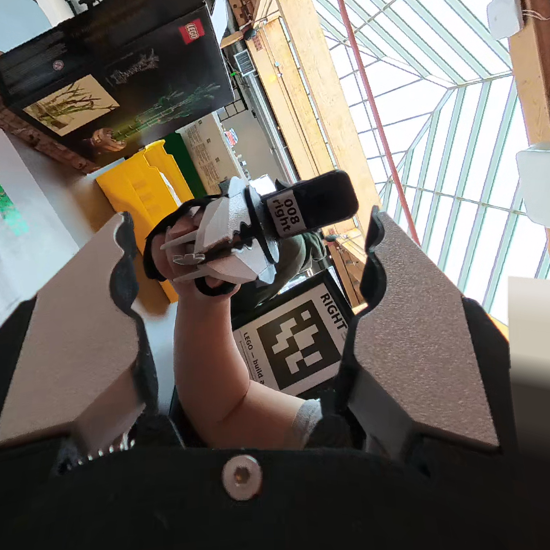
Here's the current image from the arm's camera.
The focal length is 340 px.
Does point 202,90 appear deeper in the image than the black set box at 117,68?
yes
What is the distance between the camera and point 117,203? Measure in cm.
55.6 cm
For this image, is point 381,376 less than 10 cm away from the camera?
yes
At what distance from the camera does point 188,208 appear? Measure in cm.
25.4 cm
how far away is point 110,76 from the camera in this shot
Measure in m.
0.348 m
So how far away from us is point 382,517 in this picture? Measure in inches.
2.0 in
